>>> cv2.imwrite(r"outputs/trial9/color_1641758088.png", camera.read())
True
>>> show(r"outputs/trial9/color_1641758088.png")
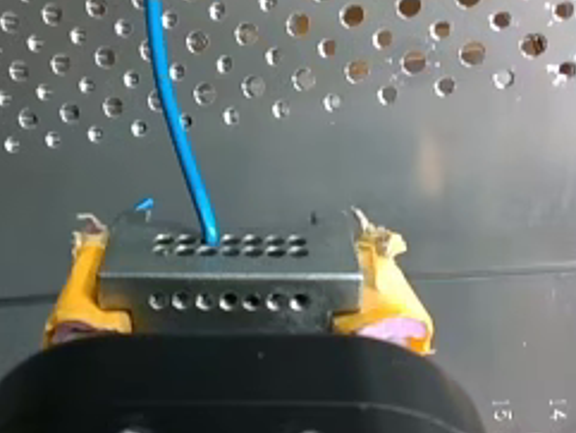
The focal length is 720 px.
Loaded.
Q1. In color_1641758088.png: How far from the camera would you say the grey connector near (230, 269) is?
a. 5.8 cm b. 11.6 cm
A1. b. 11.6 cm

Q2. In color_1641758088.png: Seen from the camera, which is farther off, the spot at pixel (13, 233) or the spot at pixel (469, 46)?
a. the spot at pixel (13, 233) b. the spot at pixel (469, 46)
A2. a. the spot at pixel (13, 233)

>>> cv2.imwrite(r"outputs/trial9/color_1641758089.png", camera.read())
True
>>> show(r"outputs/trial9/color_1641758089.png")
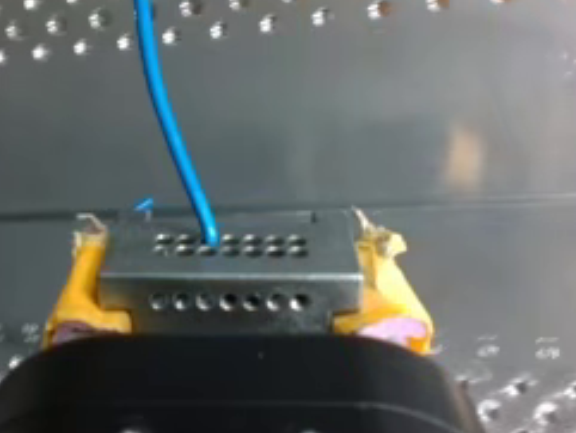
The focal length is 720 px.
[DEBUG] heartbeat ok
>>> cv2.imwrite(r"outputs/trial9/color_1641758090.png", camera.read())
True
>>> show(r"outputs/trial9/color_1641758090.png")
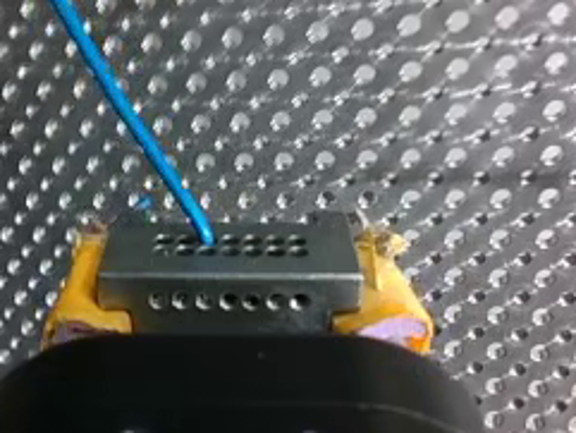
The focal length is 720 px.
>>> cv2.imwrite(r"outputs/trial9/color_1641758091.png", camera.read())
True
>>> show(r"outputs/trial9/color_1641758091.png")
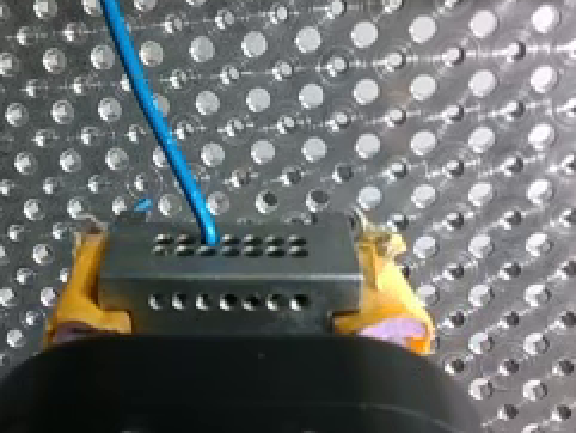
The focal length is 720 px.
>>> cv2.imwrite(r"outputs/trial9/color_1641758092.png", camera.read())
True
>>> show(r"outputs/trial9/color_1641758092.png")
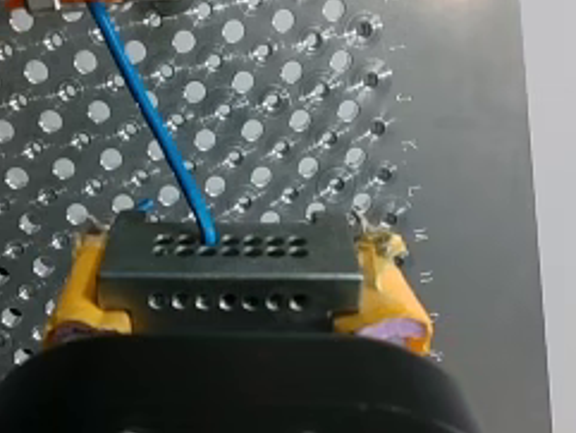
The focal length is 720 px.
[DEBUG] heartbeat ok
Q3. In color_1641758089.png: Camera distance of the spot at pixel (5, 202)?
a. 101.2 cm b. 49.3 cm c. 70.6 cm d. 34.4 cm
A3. d. 34.4 cm

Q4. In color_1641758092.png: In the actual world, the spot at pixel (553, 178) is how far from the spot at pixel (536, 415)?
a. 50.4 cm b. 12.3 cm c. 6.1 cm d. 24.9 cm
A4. b. 12.3 cm

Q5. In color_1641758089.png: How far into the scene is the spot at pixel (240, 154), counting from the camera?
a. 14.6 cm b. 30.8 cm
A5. b. 30.8 cm

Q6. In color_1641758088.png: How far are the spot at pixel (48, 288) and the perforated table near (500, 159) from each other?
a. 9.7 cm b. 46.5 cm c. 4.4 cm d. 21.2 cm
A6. d. 21.2 cm

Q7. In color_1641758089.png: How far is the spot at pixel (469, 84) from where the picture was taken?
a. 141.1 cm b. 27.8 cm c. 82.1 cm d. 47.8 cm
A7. b. 27.8 cm

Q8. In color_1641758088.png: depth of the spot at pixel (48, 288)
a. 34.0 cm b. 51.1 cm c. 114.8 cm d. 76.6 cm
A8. a. 34.0 cm

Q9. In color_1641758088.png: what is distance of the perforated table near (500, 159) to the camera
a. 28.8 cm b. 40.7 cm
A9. a. 28.8 cm

